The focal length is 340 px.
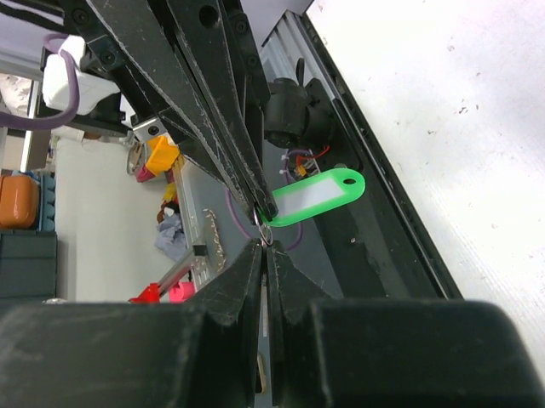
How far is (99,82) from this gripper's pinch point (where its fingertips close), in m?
0.280

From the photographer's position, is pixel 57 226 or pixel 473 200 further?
pixel 57 226

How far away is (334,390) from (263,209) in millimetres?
106

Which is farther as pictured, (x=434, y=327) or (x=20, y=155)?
(x=20, y=155)

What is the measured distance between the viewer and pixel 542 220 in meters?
0.327

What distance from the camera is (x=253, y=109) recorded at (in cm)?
18.2

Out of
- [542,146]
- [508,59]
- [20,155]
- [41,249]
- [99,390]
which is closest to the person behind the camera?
[99,390]

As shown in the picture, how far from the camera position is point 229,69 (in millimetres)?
132

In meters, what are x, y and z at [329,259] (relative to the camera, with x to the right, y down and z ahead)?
(0.095, 0.091, 0.536)

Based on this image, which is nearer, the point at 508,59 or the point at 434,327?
the point at 434,327

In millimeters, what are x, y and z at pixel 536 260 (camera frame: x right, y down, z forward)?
(262, 57, 327)

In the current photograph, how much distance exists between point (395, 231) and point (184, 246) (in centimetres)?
218.2

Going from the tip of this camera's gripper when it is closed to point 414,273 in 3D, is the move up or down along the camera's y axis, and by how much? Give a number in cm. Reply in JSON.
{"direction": "down", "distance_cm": 7.1}

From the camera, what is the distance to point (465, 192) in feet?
1.263

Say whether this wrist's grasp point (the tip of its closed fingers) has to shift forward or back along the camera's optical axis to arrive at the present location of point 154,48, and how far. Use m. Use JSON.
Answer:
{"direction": "back", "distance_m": 0.022}

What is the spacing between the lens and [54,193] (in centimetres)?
237.2

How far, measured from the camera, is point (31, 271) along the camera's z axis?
190.8cm

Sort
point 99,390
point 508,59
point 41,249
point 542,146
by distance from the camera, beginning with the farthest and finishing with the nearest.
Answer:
point 41,249 > point 508,59 > point 542,146 > point 99,390

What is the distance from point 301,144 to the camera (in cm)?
52.5

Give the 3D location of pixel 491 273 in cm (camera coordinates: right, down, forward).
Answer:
(23.7, 7.6, 35.6)

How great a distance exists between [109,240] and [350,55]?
2295 millimetres

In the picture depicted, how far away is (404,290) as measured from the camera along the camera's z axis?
0.432 m

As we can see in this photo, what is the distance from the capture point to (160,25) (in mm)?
128

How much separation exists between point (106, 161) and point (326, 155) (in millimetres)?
2674

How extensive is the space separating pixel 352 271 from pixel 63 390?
497mm

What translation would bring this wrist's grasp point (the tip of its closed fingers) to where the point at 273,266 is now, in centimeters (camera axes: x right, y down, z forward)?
(0.4, 0.2, -4.1)

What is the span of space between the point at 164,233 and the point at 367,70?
2250mm
